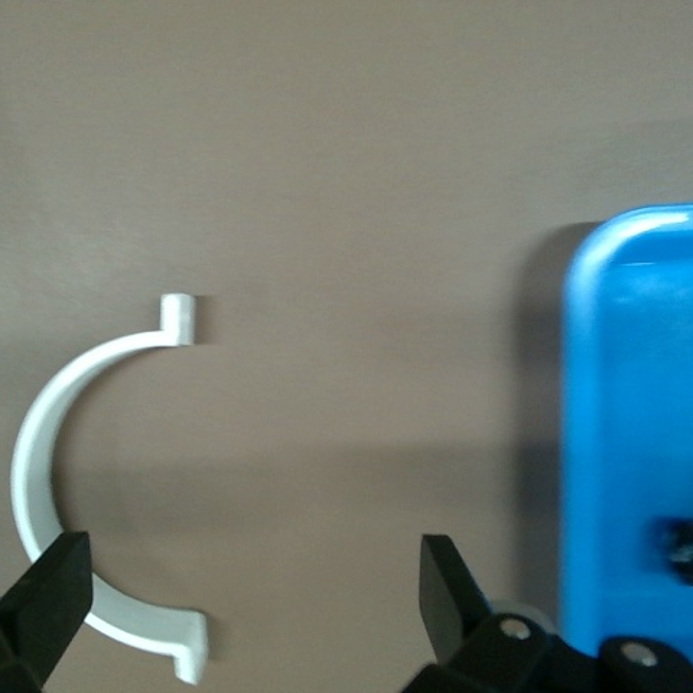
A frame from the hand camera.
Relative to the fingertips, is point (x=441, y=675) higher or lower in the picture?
Lower.
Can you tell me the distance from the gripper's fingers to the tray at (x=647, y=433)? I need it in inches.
About 8.6 inches.
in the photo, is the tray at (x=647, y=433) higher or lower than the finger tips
Higher.
